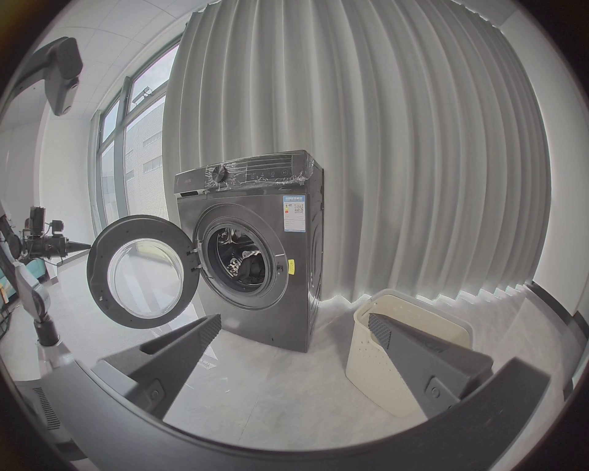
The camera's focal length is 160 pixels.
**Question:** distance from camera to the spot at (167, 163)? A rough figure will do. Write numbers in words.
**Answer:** one hundred centimetres

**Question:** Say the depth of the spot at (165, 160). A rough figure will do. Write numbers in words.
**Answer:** ninety-nine centimetres

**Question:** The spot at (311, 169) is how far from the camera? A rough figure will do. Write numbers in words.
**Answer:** forty-four centimetres

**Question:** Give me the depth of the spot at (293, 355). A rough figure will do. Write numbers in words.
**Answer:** sixty-four centimetres

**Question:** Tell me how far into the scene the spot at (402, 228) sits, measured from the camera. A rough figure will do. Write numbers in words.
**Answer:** seventy-eight centimetres

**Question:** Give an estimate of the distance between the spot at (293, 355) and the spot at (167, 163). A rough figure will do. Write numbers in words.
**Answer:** one hundred fifty-seven centimetres

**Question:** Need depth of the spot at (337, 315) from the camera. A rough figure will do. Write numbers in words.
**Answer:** eighty-nine centimetres

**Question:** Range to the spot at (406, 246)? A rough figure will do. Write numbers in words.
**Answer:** eighty-three centimetres

